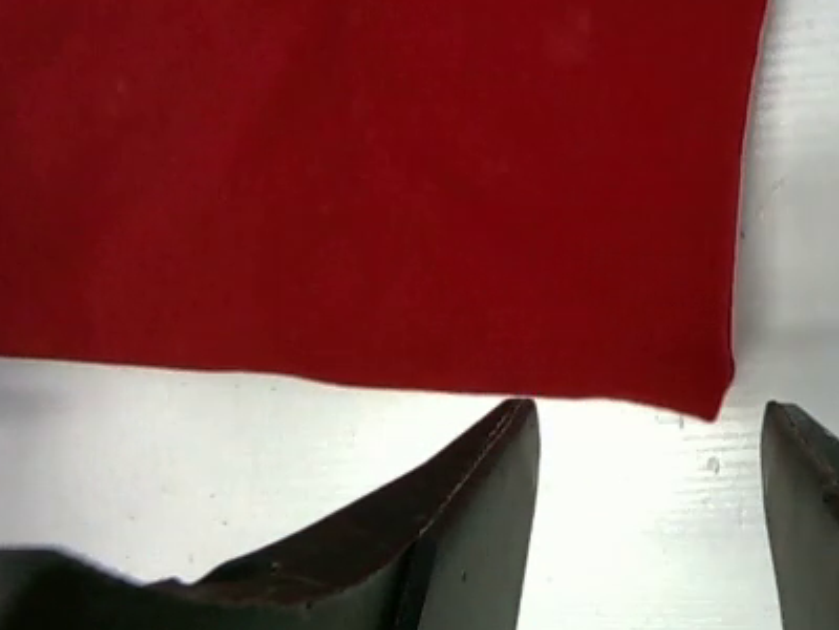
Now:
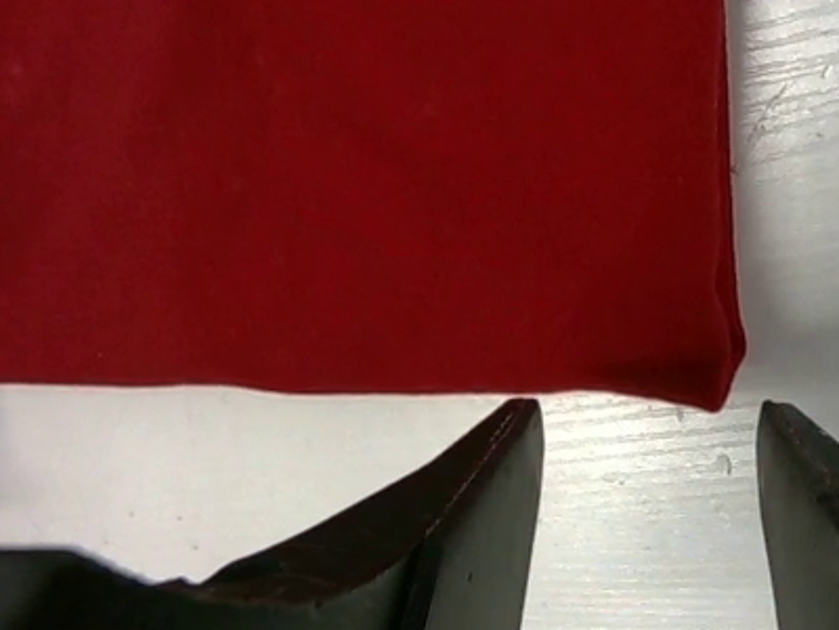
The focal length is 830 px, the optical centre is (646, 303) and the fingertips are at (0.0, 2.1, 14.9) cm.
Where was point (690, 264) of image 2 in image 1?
[702, 304]
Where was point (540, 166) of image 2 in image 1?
[590, 220]
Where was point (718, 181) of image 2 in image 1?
[730, 242]
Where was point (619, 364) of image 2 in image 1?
[639, 378]
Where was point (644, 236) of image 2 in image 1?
[669, 279]
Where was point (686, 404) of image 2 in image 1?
[688, 413]
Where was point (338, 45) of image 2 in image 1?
[429, 106]
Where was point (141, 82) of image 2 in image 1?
[244, 113]
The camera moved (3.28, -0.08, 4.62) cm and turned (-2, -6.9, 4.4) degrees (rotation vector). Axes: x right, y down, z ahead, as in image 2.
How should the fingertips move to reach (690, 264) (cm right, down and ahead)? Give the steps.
In image 1: (702, 304)
Lens distortion: small
Corrected for the turn = (702, 304) rotated by (2, 6.9, -4.4) degrees = (802, 267)
Shift in x = 802 - 690 = 112 px
Pixels from centre = 802 - 646 = 156 px
Depth = (focal length * move right - pixels from centre * move ahead) / shift = (830 * 3.28 - 156 * 4.62) / 112 = (2722.4 - 720.72) / 112 = 2001.68 / 112 = 17.9 cm
Right of the camera = (x - centre x) * depth / focal length = (690 - 646) * 17.9 / 830 = 0.9 cm
Down from the camera = (y - centre y) * depth / focal length = (264 - 303) * 17.9 / 830 = -0.8 cm
Offset = (right, down, depth) - fingertips = (0.9, -0.8, 17.9) - (0.0, 2.1, 14.9) = (0.9, -2.9, 3.0) cm
Would the fingertips close on that exact spot? no
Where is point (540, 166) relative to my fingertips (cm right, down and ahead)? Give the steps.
In image 1: (590, 220)
Lens distortion: small
Corrected for the turn = (590, 220) rotated by (2, 6.9, -4.4) degrees = (683, 191)
Shift in x = 683 - 540 = 143 px
Pixels from centre = 683 - 646 = 37 px
Depth = (focal length * move right - pixels from centre * move ahead) / shift = (830 * 3.28 - 37 * 4.62) / 143 = (2722.4 - 170.94) / 143 = 2551.46 / 143 = 17.8 cm
Right of the camera = (x - centre x) * depth / focal length = (540 - 646) * 17.8 / 830 = -2.3 cm
Down from the camera = (y - centre y) * depth / focal length = (166 - 303) * 17.8 / 830 = -2.9 cm
Offset = (right, down, depth) - fingertips = (-2.3, -2.9, 17.8) - (0.0, 2.1, 14.9) = (-2.3, -5.0, 2.9) cm
Would the fingertips close on that exact spot? no
